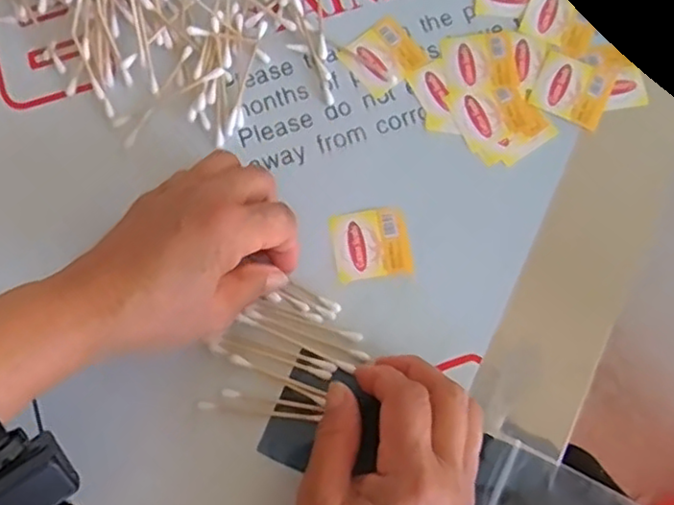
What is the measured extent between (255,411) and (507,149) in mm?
208

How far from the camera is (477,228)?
37.7 centimetres

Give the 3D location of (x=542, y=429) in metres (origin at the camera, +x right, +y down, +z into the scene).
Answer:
(0.108, 0.092, 0.344)

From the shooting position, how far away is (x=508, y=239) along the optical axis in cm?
37.6

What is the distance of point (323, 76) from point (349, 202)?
0.267ft

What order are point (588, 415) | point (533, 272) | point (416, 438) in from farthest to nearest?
point (588, 415) > point (533, 272) > point (416, 438)

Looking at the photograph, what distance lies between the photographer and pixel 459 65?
1.322 feet

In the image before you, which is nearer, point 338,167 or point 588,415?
point 338,167

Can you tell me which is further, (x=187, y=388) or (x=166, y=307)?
(x=187, y=388)

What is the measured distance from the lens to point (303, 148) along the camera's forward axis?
15.40 inches

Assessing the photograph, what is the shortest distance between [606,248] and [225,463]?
239 millimetres

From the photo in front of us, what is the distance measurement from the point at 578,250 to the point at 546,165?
54mm

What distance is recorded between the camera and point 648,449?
0.766 m

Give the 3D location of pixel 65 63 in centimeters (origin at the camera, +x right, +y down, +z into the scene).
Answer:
(-16.6, -11.5, 40.3)

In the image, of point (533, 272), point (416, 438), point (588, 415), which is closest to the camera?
point (416, 438)

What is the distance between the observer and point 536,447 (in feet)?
1.122

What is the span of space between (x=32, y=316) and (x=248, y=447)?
0.133 metres

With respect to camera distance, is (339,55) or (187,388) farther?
(339,55)

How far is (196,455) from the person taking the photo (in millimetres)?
348

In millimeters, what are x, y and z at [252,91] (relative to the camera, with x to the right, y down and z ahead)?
(-51, -97, 397)

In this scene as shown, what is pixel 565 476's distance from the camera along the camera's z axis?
33.8cm

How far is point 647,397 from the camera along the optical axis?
2.622ft

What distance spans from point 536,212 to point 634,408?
0.530 m
